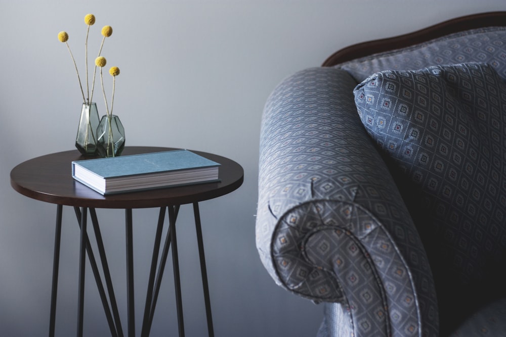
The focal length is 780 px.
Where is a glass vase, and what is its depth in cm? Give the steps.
Location: (87, 130)
Opposite edges: (85, 155), (90, 103)
Apparent span = √((90 - 85)² + (155 - 103)²) = 52 px
Physical span ≈ 10.3 cm
Depth = focal length · physical span / apparent span = 780 · 10.3 / 52 = 154.5 cm
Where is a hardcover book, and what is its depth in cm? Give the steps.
Location: (144, 172)
Opposite edges: (72, 176), (217, 167)
Apparent span = √((217 - 72)² + (176 - 167)²) = 145 px
Physical span ≈ 25.7 cm
Depth = focal length · physical span / apparent span = 780 · 25.7 / 145 = 138.2 cm
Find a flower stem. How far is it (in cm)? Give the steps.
Location: (108, 115)
Opposite edges: (101, 66), (112, 155)
Apparent span = √((112 - 101)² + (155 - 66)²) = 90 px
Physical span ≈ 17.4 cm
Depth = focal length · physical span / apparent span = 780 · 17.4 / 90 = 150.8 cm
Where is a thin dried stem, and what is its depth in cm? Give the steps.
Location: (86, 61)
Opposite edges: (88, 25), (88, 103)
Apparent span = 103 - 25 = 78 px
Physical span ≈ 15.5 cm
Depth = focal length · physical span / apparent span = 780 · 15.5 / 78 = 155.0 cm
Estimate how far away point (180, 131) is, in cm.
183.3
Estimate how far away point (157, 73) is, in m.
1.79
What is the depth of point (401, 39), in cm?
180.0
